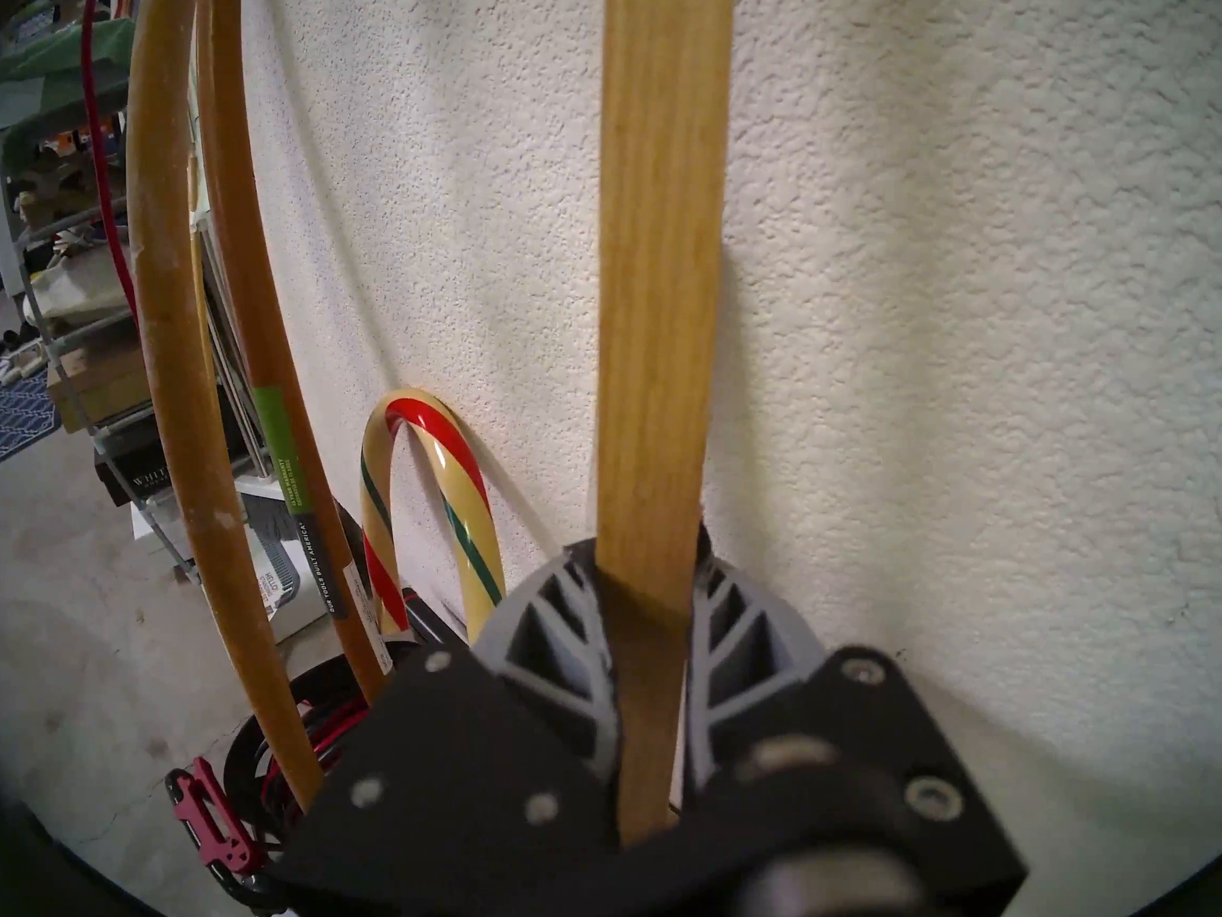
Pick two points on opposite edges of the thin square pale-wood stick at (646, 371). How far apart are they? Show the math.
Physical size ≈ 2.2 cm
Endpoints: (598, 370), (712, 374)
Apparent size = √((712 − 598)² + (374 − 370)²) = 114 px
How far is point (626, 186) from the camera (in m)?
0.087
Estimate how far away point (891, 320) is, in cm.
12.3
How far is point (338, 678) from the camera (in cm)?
49.3
